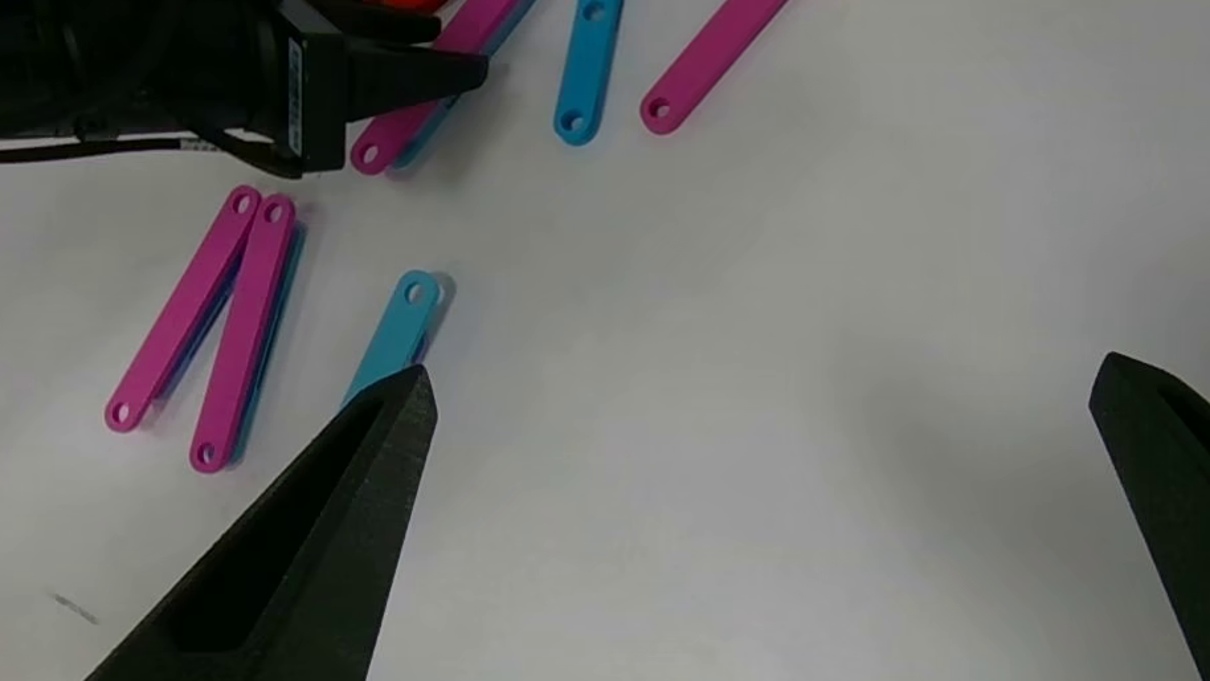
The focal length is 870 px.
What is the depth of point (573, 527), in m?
0.33
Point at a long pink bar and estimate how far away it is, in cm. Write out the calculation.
Pixel: (182, 318)
Edge pixels: (116, 431), (256, 191)
Apparent size = sqrt((256 - 116)^2 + (431 - 191)^2) = 278 px
Actual size ≈ 12.8 cm
Distance = focal length * actual size / apparent size = 870 * 12.8 / 278 = 40.1 cm
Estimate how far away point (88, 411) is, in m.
0.42
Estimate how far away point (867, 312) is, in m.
0.32
